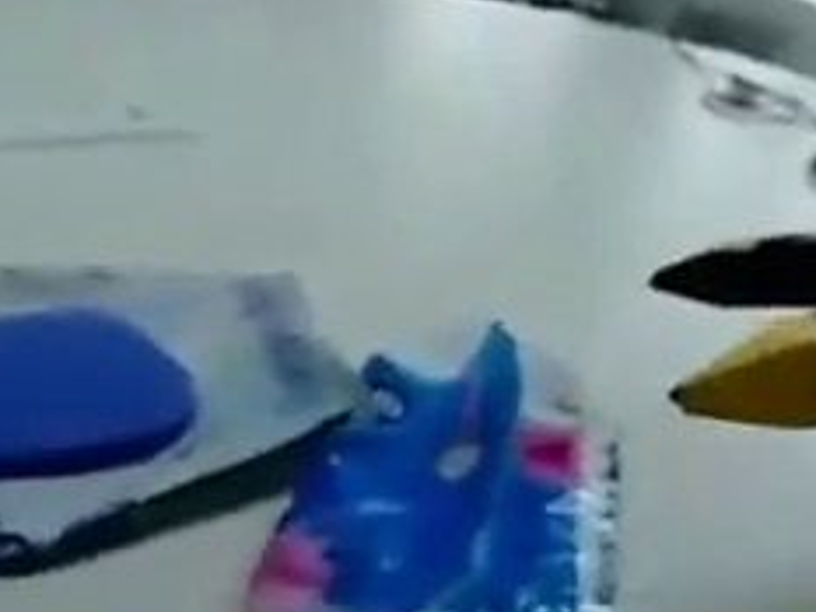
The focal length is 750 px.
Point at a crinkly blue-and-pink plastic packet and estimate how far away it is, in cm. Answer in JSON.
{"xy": [443, 543], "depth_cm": 21.2}
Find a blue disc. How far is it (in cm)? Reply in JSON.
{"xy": [54, 393], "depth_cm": 22.9}
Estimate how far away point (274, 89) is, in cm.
53.9
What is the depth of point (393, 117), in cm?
54.2
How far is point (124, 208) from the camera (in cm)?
35.6
